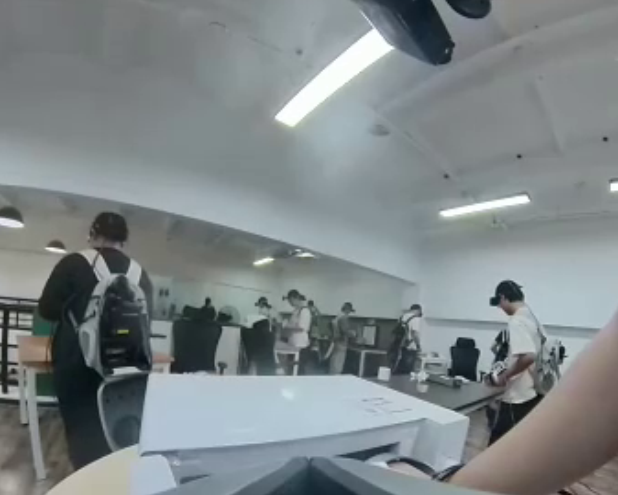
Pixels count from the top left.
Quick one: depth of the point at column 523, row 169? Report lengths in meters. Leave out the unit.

3.4

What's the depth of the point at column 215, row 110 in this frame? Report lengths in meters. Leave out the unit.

3.5

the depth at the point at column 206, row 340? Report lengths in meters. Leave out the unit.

2.6

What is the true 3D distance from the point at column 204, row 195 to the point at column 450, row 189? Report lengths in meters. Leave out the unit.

3.6

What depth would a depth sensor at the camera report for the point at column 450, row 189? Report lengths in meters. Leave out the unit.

4.3

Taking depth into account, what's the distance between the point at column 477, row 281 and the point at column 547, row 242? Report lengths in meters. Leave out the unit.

1.4

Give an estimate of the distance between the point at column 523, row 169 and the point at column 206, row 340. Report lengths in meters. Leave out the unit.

4.6

